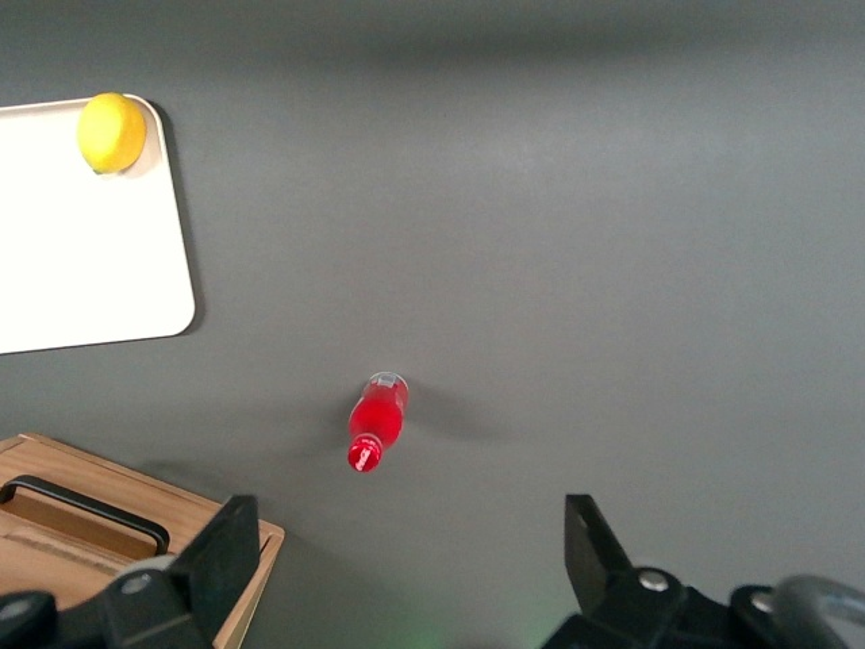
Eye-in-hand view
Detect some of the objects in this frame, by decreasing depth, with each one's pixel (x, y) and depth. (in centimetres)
- white tray: [87, 257]; 59.2 cm
- yellow lemon: [111, 129]; 52.6 cm
- red bottle: [376, 422]; 49.8 cm
- wooden box: [68, 552]; 48.7 cm

